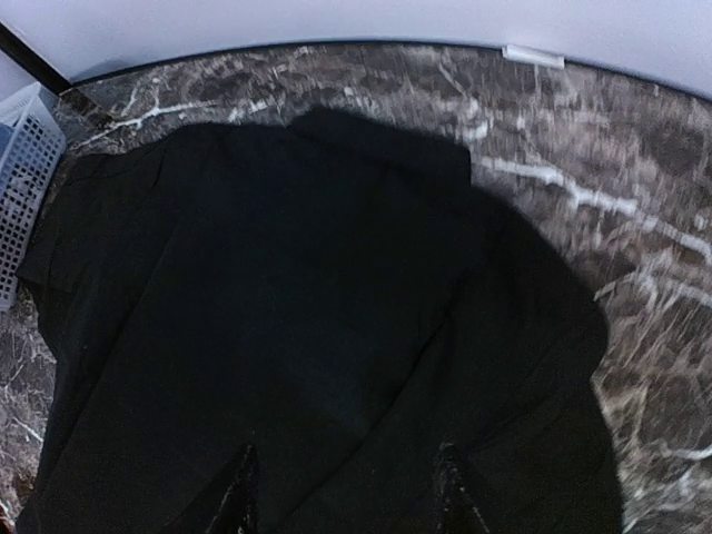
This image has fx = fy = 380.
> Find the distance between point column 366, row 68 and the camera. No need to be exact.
341 millimetres
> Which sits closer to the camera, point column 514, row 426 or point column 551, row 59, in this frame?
point column 514, row 426
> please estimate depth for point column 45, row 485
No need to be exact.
260 millimetres
